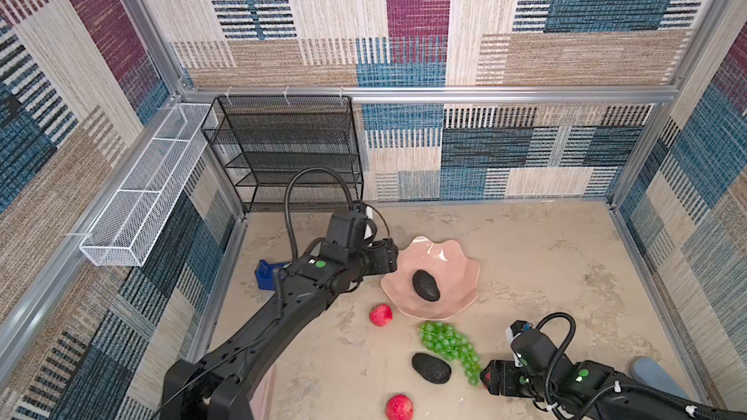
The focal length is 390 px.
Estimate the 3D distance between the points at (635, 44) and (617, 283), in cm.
58.0
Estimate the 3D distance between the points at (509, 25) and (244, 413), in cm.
88.2
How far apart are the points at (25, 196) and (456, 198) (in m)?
0.996
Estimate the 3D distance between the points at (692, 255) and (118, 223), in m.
1.238
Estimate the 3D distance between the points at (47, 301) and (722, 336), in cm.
124.8
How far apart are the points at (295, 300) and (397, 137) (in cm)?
68.0
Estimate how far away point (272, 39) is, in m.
0.871
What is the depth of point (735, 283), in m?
0.814
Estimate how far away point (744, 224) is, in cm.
78.7
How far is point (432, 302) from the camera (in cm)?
98.2
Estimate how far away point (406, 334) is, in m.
0.952
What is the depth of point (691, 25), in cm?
86.9
